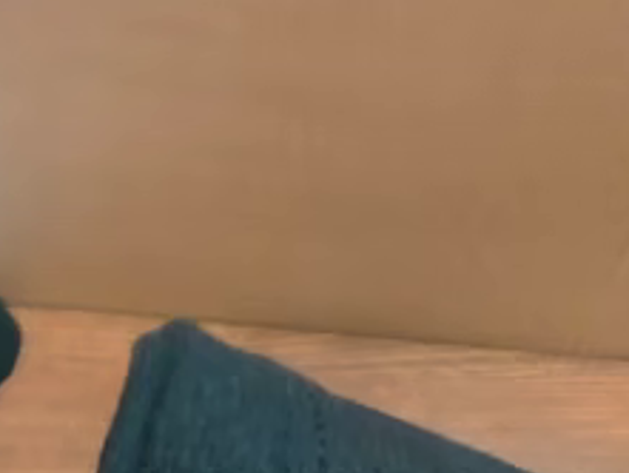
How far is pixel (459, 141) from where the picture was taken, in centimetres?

The camera sees pixel (459, 141) at a depth of 60.9 centimetres.

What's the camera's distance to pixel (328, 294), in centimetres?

Pixel (328, 294) sits 73.4 centimetres from the camera.

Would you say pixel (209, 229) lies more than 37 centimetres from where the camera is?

Yes

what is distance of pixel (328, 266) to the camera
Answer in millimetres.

From the lens, pixel (328, 266) is about 710 millimetres away.

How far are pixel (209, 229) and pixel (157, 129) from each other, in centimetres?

distance from pixel (209, 229) to pixel (157, 129) is roughly 9.6 centimetres

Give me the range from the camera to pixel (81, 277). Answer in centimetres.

Pixel (81, 277) appears at a camera distance of 74.1 centimetres.

